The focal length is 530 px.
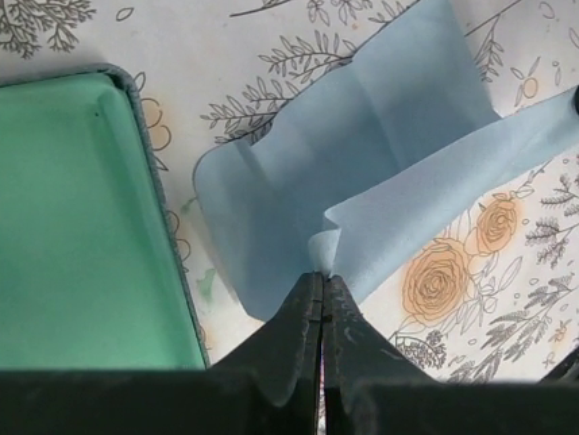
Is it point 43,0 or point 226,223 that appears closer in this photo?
point 43,0

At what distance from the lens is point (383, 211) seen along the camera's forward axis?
155 mm

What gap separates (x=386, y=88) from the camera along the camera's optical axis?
196mm

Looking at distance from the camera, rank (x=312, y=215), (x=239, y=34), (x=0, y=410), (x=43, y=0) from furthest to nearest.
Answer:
(x=312, y=215)
(x=239, y=34)
(x=43, y=0)
(x=0, y=410)

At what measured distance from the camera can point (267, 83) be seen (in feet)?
0.58

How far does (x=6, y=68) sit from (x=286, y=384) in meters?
0.12

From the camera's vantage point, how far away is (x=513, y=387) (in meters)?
0.03

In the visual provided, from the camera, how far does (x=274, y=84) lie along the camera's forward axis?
0.586ft

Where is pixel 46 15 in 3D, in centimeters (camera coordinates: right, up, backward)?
(-6.5, 5.4, -14.6)

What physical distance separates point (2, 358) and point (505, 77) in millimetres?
217

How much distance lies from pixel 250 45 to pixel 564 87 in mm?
160

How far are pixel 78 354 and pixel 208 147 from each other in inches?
3.09

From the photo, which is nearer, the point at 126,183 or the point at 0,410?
the point at 0,410

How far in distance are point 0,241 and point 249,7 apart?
10.2cm

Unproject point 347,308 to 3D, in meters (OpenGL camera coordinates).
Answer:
(0.013, -0.020, -0.113)

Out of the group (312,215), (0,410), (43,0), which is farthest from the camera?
(312,215)

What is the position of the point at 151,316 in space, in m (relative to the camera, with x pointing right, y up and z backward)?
(-0.045, -0.033, -0.178)

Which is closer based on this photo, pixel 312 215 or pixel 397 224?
pixel 397 224

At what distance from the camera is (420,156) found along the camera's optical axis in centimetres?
20.6

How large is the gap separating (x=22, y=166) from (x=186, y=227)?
52mm

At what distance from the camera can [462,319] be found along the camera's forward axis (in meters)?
0.25

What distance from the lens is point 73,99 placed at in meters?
0.14

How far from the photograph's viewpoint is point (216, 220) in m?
0.18
